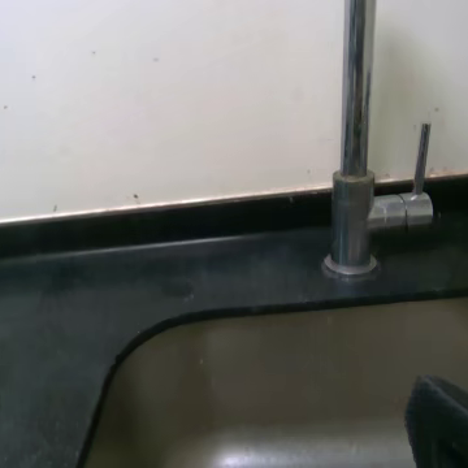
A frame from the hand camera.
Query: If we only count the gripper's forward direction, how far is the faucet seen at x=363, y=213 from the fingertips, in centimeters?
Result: 26.6
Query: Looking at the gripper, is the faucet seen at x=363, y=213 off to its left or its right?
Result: right
